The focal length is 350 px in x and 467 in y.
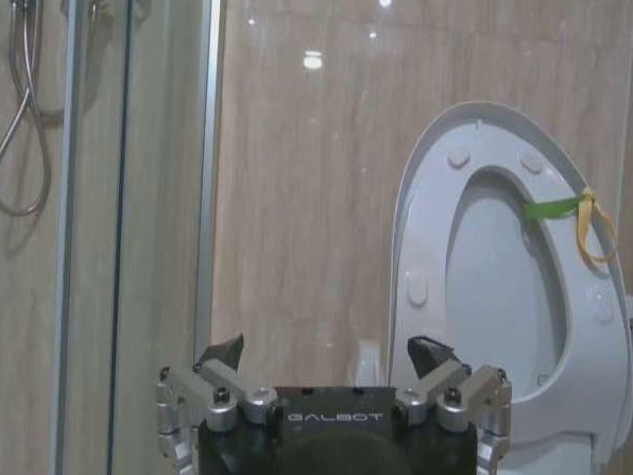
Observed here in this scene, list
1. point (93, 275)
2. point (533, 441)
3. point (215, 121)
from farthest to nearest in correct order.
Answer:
point (215, 121)
point (533, 441)
point (93, 275)

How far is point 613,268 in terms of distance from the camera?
1.871 ft

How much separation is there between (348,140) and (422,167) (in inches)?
11.45

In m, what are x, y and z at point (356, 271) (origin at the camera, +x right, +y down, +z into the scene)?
(0.098, 0.065, 0.886)

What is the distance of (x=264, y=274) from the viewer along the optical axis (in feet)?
2.878

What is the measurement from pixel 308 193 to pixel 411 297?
40.3 centimetres

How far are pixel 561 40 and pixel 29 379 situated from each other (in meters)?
1.539

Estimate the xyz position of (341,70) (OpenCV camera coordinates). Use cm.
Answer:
(6.2, -32.9, 90.6)

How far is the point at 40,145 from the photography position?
2.882ft

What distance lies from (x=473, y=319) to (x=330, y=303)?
355mm

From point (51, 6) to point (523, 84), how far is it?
1.247 meters

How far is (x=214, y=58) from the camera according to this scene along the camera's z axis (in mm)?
846

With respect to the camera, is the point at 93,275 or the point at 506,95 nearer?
the point at 93,275

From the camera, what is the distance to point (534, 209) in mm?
614

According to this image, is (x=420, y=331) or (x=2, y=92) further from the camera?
(x=2, y=92)

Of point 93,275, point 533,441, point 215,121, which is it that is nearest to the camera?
point 93,275

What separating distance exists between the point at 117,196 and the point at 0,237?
0.687m

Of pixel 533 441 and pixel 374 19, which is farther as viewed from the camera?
pixel 374 19

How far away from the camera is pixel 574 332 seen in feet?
1.824

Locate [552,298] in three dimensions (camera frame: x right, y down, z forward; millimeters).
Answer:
(411, 79, 602)

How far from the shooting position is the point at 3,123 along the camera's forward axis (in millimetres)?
882

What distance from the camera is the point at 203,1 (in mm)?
833

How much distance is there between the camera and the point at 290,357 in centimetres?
86.6
